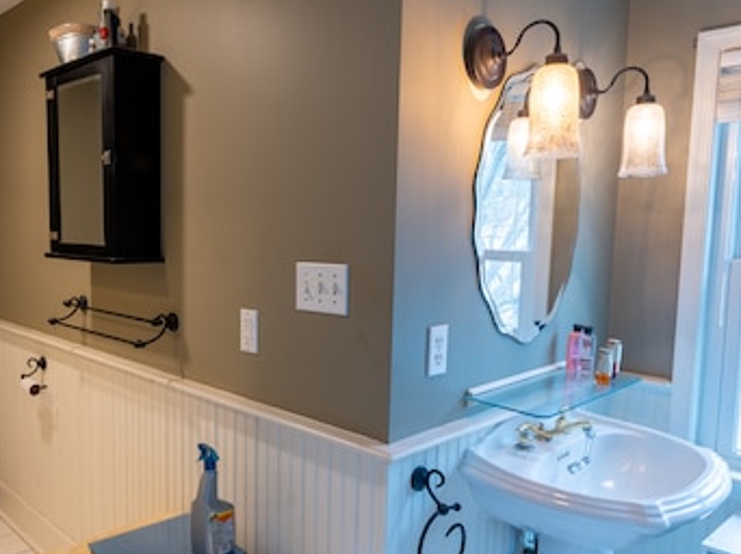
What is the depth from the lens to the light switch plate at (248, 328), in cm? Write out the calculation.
Edge pixels: (249, 308), (248, 354)
Actual span across the view ≈ 12.9 cm
Span in the image = √((249 - 248)² + (354 - 308)²) = 46 px
Focal length ≈ 630 px
Distance = focal length · actual span / span in the image = 630 · 12.9 / 46 = 176.7 cm
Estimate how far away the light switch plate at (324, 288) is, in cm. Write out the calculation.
Edge pixels: (321, 262), (321, 314)
Actual span across the view ≈ 13.0 cm
Span in the image = 314 - 262 = 52 px
Distance = focal length · actual span / span in the image = 630 · 13.0 / 52 = 157.5 cm
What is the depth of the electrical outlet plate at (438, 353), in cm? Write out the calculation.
Edge pixels: (439, 324), (436, 376)
Actual span across the view ≈ 13.1 cm
Span in the image = √((439 - 436)² + (376 - 324)²) = 52 px
Distance = focal length · actual span / span in the image = 630 · 13.1 / 52 = 158.7 cm
